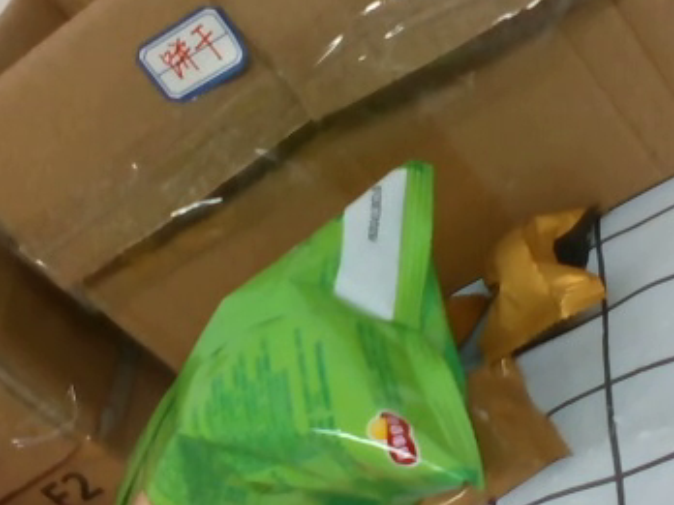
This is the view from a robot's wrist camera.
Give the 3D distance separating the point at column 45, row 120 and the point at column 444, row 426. About 19.9 cm.
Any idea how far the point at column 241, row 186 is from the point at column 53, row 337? About 12.9 cm.
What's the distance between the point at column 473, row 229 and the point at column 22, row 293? About 20.2 cm.
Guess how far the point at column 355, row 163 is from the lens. About 46.1 cm.
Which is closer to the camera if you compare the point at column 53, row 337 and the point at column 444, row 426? The point at column 444, row 426.
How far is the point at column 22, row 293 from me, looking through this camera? About 52.6 cm.
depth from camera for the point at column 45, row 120 About 43.4 cm.
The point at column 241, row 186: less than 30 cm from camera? No.
